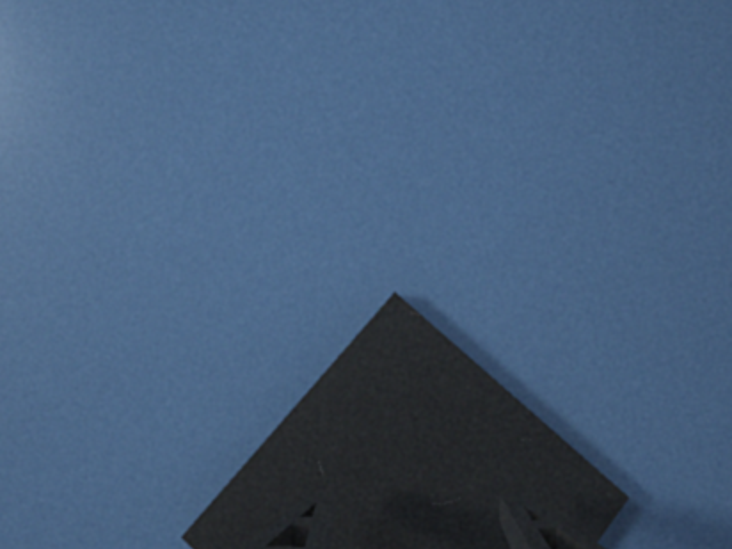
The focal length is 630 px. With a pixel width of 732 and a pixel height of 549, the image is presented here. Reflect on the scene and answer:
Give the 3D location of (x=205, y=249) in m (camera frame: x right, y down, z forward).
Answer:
(-0.043, -0.007, 0.168)

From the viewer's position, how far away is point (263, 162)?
0.565 ft

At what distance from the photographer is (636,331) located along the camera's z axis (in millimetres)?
172

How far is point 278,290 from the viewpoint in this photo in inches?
6.60

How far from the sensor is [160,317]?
0.540ft

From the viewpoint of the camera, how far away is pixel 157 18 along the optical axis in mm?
176

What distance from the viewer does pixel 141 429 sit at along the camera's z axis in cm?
16.1

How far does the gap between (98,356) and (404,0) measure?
0.13 metres

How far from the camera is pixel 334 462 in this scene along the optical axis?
0.16m

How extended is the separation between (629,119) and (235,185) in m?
0.12

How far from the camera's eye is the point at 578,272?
174 mm

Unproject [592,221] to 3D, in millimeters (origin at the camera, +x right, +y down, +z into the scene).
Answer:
(64, -15, 176)

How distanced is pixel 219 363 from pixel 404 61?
99mm
